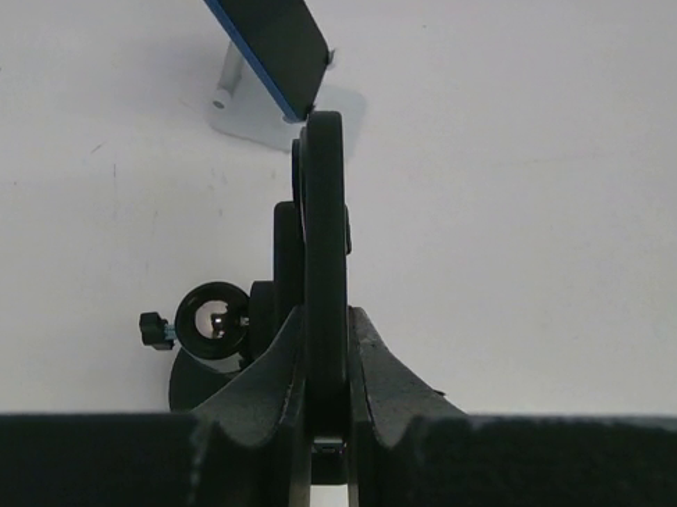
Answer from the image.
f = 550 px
> Answer this for the image: the point at (2, 97) closer to the camera than the point at (353, 345)?
A: Yes
B: No
B
> how far between the point at (2, 97) and the point at (552, 121)
A: 16.9 in
B: 34.9 in
A
> Compute the norm of the vector from the point at (377, 263) to the point at (513, 200).
A: 4.6 in
B: 2.8 in
A
> Which of the point at (531, 386) and the point at (513, 200) is the camera farther from?
A: the point at (531, 386)
B: the point at (513, 200)
B
> Roughly how far is the point at (531, 386) from the point at (353, 345) in the actual scene?
A: 88.0 in
B: 44.2 in
C: 11.1 in
D: 22.2 in
C
> Between the point at (578, 366) and the point at (552, 121), how much farther out is the latter?
A: 0.6 in
B: 3.0 in
C: 1.4 in
D: 0.3 in
B
> how far away is the point at (377, 263) from the camera in this shot
A: 5.2 in
B: 8.8 in
C: 15.0 in
D: 25.6 in
C
